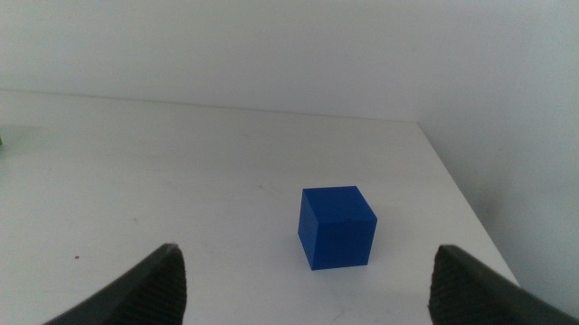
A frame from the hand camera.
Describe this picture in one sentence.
A single blue cube sits on a pale tabletop in front of plain walls, with two dark, blurry gripper fingers at the bottom of the view.
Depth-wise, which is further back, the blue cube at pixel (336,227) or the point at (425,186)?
It's the point at (425,186).
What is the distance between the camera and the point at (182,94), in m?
It's 0.64 metres away.
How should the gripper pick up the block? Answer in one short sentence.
Centre the open jaws around two opposite sides of the block, then close them gently and lift straight up.
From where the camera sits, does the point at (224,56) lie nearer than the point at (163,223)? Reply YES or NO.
NO.
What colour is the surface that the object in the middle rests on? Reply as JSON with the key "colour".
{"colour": "white"}
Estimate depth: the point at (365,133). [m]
Depth: 0.61 metres.
